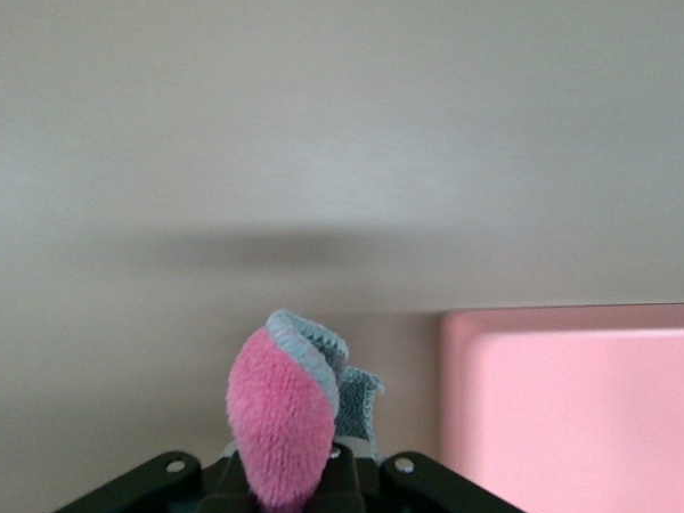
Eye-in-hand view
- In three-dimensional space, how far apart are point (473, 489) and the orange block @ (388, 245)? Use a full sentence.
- I don't see an orange block.
- Could you tell me how far apart point (572, 234) and point (95, 334) really are? Use a full sentence.
- As the crow flies, point (572, 234) to point (95, 334) is 14.8 in.
- Looking at this photo, what's the depth of point (193, 86)? Use a full sentence.
- The distance from the camera to point (193, 86) is 12.7 in.
- Report the depth value at the cloth. Use a full sentence.
- Relative to the camera, the cloth sits at a depth of 3.7 in.
